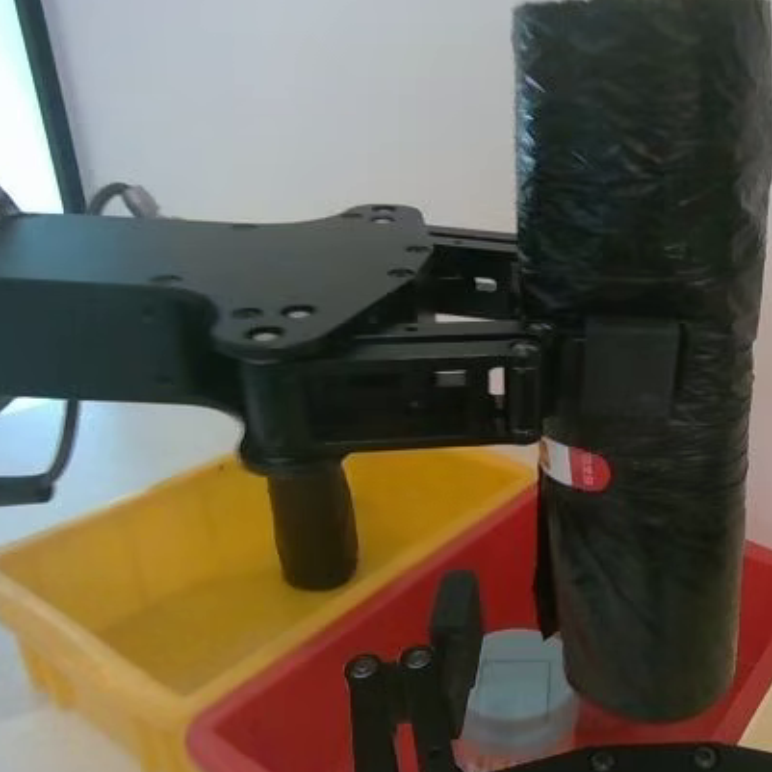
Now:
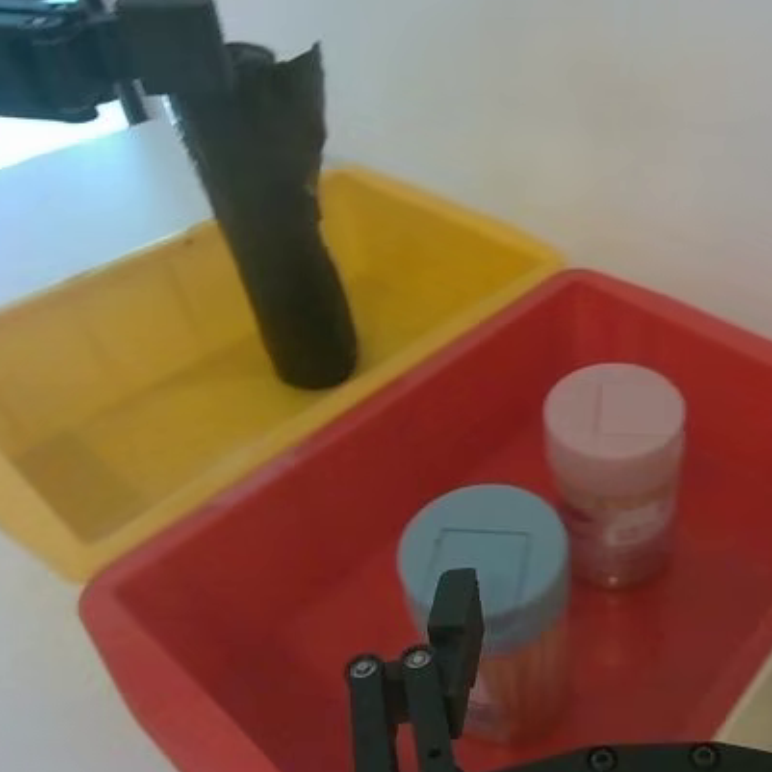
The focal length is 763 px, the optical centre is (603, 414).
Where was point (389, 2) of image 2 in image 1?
hidden
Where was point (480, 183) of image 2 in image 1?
hidden
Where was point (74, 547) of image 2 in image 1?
[171, 699]
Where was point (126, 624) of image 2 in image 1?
[227, 752]
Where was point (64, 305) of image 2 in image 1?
[117, 520]
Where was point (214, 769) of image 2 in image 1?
out of view
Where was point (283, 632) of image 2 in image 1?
out of view
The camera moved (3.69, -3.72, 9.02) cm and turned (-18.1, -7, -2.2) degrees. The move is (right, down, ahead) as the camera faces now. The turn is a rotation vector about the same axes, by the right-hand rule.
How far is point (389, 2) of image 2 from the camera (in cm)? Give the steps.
Same point in image 1: hidden, so can't triangulate
Depth by eye ≈ 46.9 cm
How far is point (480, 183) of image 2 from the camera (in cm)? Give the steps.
Same point in image 1: hidden, so can't triangulate
Depth by eye ≈ 50.5 cm
